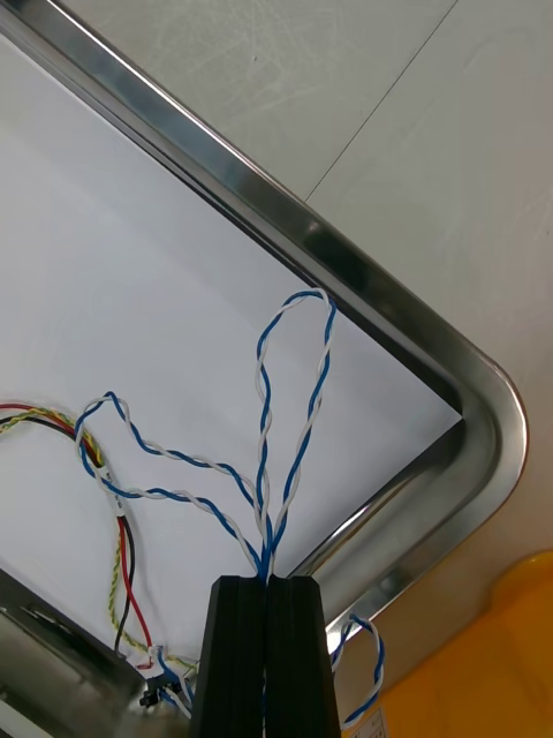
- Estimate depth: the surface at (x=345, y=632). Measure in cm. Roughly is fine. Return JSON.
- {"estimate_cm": 18}
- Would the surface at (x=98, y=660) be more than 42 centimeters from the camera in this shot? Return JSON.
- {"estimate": false}
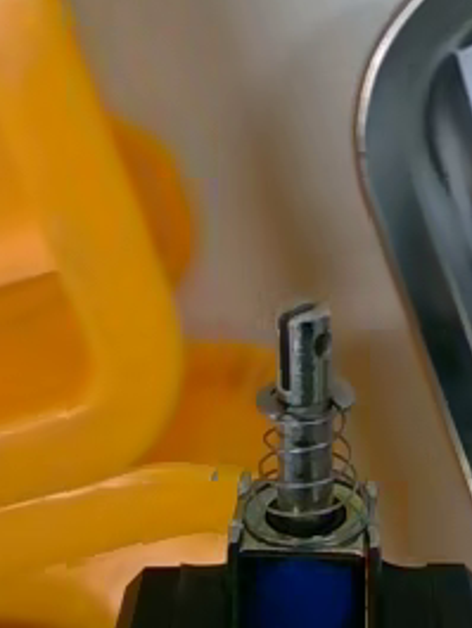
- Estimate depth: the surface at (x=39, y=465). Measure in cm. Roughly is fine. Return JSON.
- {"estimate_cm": 17}
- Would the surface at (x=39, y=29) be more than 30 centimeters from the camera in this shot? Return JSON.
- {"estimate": false}
